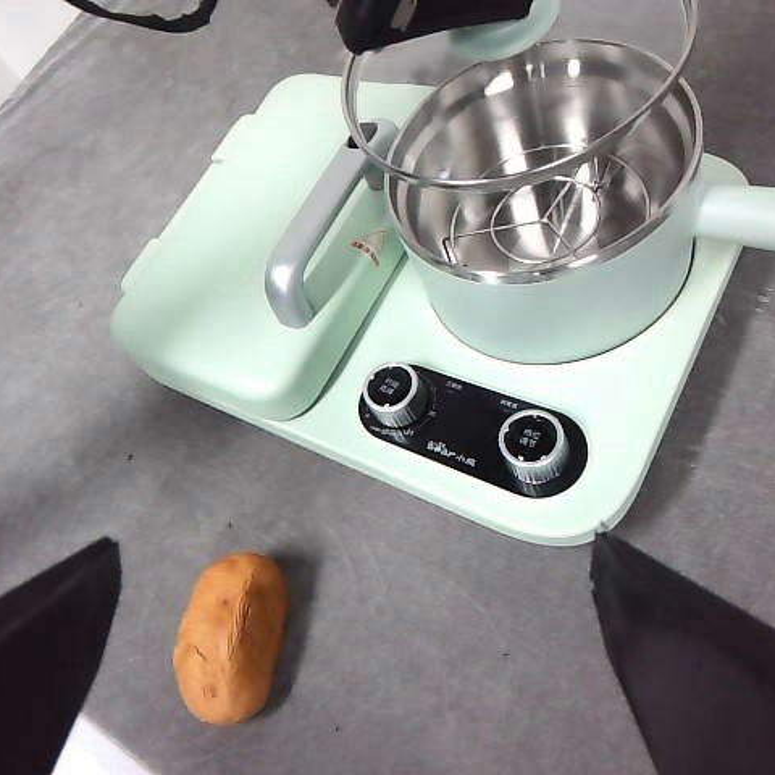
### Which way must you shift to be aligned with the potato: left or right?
Left

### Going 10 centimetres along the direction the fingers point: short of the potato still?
Yes

